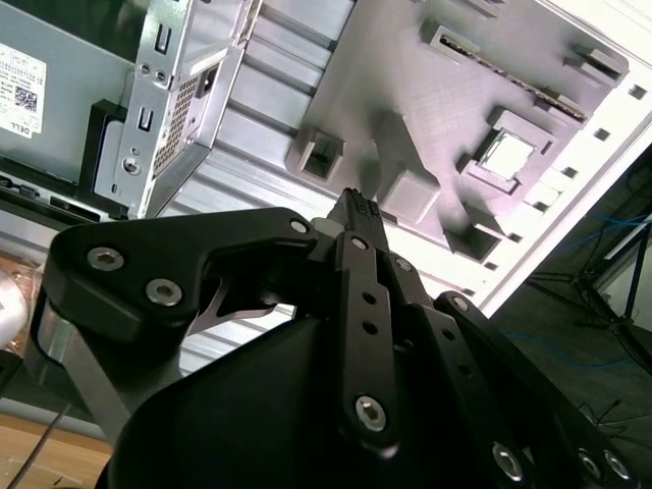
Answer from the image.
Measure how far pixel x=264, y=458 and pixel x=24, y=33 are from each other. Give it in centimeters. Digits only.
22
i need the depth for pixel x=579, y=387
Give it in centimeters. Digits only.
177
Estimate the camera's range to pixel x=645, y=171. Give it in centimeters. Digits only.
123
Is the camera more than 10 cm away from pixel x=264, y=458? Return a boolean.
false
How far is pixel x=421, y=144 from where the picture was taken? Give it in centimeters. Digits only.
36
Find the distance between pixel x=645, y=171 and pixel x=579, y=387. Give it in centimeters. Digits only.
103
